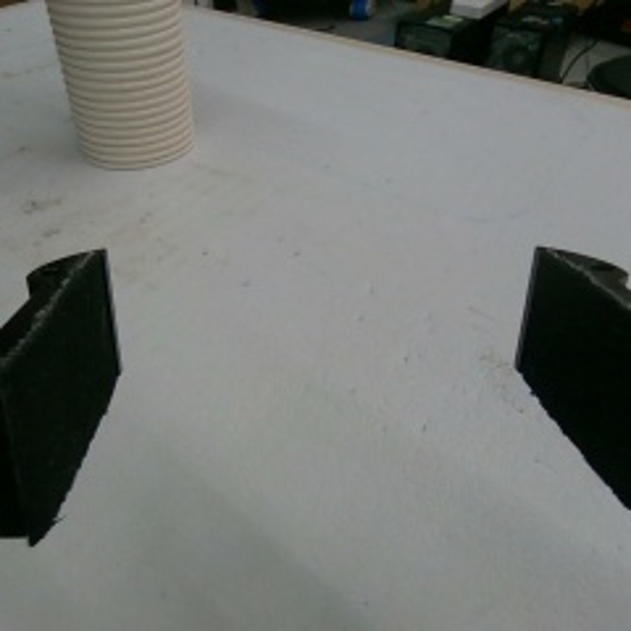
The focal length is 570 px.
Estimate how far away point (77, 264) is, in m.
0.101
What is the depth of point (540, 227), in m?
0.289
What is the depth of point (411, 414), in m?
0.204
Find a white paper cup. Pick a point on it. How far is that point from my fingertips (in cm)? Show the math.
Where the fingertips would meet: pixel (318, 348), depth ≈ 11.2 cm
White paper cup: pixel (119, 35), depth ≈ 29.6 cm
Forward = object depth − fingertip depth = 29.6 − 11.2 = 18.4 cm
Right of the fingertips ≈ -8.8 cm
Down from the fingertips ≈ -15.2 cm
Total distance = √(forward² + right² + down²) = √(18.4² + (-8.8)² + (-15.2)²) = 25.4 cm
